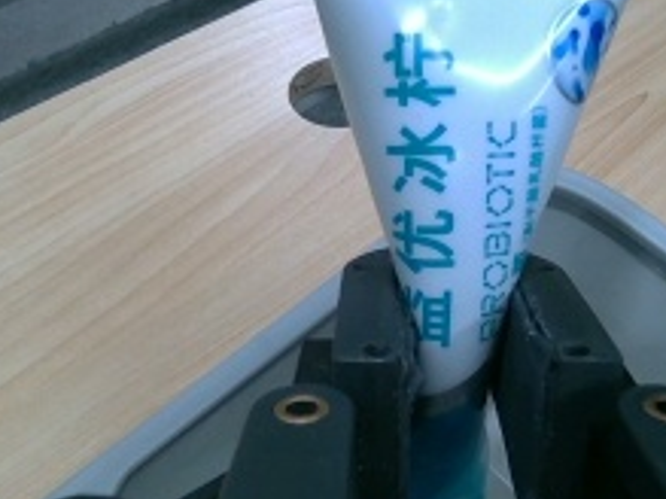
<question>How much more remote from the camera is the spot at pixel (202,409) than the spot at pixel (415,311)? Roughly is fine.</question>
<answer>25mm.</answer>
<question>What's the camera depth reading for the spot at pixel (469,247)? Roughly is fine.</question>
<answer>79mm.</answer>
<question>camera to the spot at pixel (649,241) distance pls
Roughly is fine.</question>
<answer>127mm.</answer>
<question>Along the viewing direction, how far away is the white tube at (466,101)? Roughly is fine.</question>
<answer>69mm.</answer>
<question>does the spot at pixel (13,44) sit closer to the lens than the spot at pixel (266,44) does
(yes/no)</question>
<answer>No.</answer>
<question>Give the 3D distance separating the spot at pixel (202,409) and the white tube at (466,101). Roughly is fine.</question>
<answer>69mm.</answer>
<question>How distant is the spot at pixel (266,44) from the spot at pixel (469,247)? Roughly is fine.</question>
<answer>283mm.</answer>
